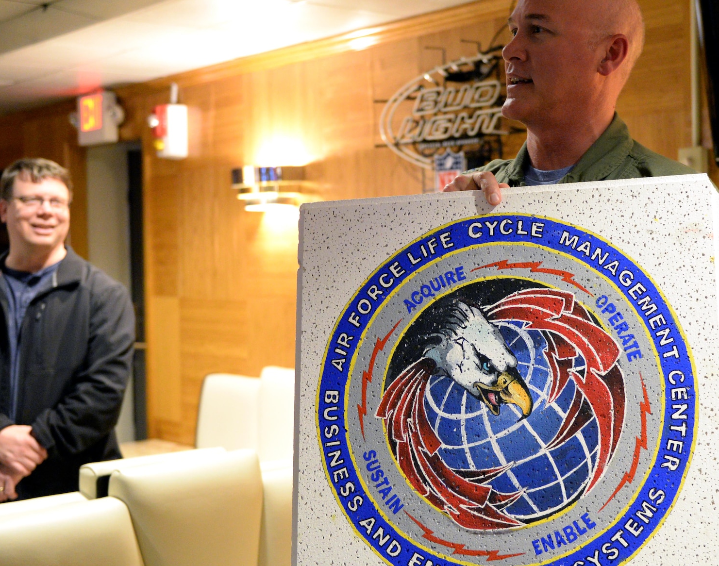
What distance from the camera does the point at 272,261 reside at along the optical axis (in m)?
5.66

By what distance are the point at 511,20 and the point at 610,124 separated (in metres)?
0.20

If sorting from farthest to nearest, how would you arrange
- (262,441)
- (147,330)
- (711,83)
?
(147,330) > (262,441) > (711,83)

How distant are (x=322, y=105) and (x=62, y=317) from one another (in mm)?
3166

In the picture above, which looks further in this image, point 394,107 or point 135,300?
point 135,300

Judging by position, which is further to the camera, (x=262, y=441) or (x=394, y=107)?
(x=394, y=107)

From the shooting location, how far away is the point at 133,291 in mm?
7603

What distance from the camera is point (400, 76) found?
487cm

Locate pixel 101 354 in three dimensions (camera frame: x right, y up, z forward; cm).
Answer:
(-71, -19, 248)

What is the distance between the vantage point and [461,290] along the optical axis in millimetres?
1059

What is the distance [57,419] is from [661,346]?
1.77 metres

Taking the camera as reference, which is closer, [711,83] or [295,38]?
[711,83]

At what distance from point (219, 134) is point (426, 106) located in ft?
6.22

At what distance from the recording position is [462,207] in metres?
1.08

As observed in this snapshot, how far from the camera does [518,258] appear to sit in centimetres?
105

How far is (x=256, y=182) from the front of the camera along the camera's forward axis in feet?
17.7

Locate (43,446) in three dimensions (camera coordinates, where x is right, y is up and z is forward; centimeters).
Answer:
(-81, -42, 231)

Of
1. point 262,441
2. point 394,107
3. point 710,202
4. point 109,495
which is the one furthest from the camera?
point 394,107

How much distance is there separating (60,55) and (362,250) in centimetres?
512

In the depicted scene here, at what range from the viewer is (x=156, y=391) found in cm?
661

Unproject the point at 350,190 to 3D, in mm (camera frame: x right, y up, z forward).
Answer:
(-50, 522, 5150)

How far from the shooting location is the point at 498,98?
432 cm

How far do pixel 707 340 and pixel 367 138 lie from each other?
164 inches
